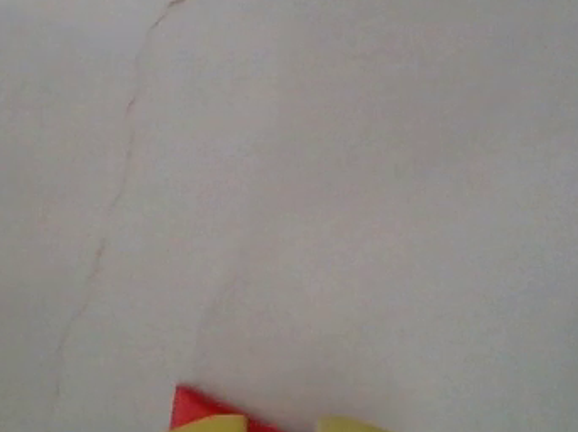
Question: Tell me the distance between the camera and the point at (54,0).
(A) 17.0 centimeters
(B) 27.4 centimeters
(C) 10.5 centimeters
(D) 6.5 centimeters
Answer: (B) 27.4 centimeters

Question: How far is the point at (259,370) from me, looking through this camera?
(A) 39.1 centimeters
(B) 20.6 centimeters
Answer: (B) 20.6 centimeters

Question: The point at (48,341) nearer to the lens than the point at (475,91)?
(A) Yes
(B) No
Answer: (B) No

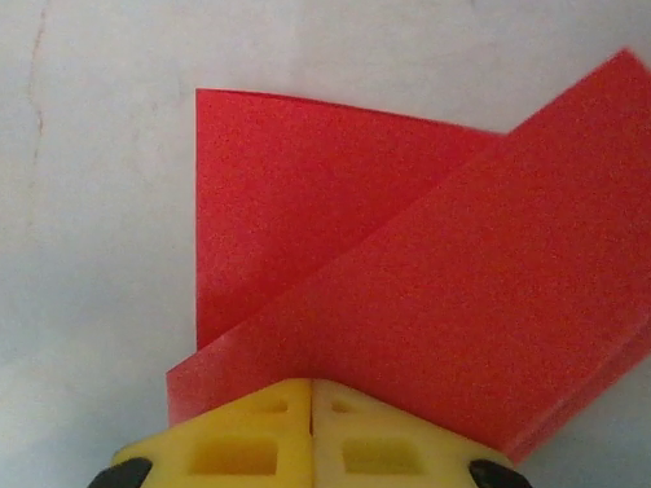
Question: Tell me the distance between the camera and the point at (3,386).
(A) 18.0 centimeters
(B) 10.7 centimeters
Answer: (A) 18.0 centimeters

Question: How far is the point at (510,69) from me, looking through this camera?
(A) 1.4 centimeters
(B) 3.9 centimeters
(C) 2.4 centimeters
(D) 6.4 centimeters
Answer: (D) 6.4 centimeters

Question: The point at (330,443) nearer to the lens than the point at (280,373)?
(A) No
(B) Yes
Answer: (B) Yes

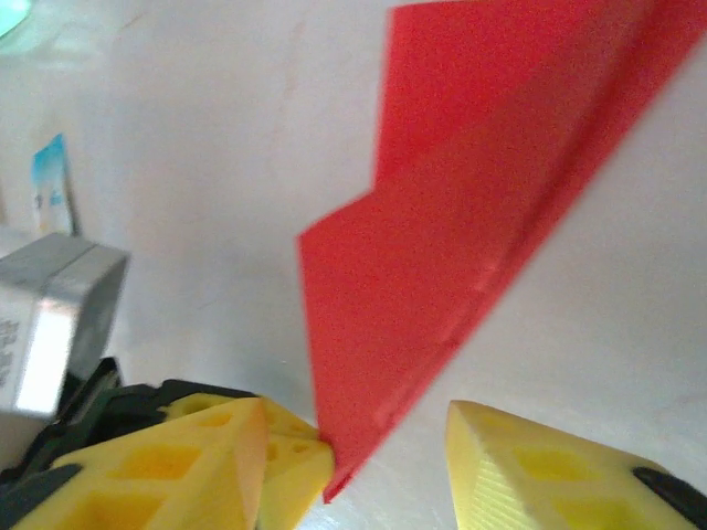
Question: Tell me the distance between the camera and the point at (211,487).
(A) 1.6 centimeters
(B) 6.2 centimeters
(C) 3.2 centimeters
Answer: (B) 6.2 centimeters

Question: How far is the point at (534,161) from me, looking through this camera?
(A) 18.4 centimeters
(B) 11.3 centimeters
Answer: (B) 11.3 centimeters

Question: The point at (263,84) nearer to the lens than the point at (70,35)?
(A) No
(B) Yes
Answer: (B) Yes

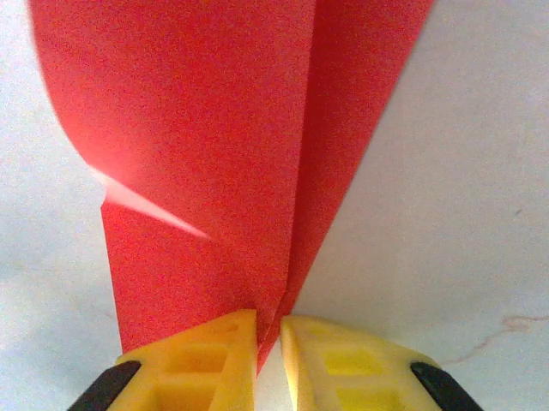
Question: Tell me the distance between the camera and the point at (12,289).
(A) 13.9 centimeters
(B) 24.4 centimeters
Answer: (A) 13.9 centimeters

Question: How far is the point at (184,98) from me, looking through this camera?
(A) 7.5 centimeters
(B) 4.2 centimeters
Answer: (A) 7.5 centimeters

